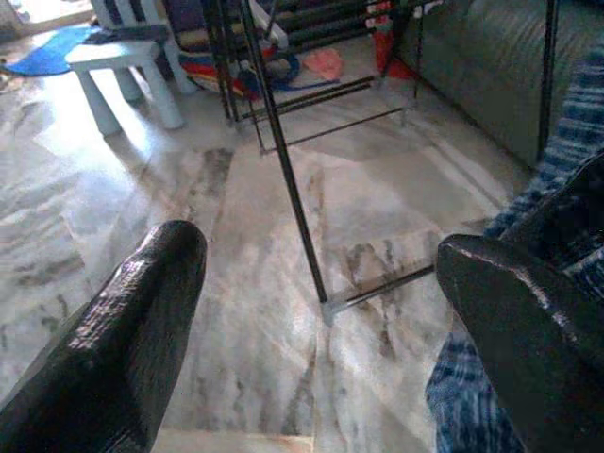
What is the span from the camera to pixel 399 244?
0.925 metres

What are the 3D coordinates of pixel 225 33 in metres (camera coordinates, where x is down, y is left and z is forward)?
(-0.475, 0.194, 0.915)

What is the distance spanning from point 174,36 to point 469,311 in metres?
1.536

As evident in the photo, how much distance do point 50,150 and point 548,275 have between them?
149.7 centimetres

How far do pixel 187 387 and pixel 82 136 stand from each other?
96.8cm

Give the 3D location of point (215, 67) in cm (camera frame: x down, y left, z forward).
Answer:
(-47.9, 26.4, 111.9)

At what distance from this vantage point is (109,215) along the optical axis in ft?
3.448

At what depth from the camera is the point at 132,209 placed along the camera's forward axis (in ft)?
3.476

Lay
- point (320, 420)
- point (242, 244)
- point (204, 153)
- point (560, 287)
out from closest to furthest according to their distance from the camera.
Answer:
point (560, 287), point (320, 420), point (242, 244), point (204, 153)

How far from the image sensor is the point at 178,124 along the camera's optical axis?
1.261 m

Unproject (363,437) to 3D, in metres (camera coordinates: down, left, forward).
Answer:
(0.372, -0.105, 0.681)

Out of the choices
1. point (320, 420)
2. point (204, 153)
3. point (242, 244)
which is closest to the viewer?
point (320, 420)

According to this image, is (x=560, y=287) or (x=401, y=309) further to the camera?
(x=401, y=309)

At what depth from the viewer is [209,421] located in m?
0.720

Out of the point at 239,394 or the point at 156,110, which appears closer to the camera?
the point at 239,394

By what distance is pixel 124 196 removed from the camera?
3.586 feet

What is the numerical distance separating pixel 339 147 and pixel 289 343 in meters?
0.617

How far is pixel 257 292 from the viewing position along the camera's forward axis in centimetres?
87.5

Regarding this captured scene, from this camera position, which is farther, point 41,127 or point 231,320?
point 41,127

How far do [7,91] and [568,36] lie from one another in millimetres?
1858

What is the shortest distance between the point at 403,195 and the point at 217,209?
502mm

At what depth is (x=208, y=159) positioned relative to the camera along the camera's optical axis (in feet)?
3.831

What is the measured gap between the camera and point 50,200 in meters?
1.107
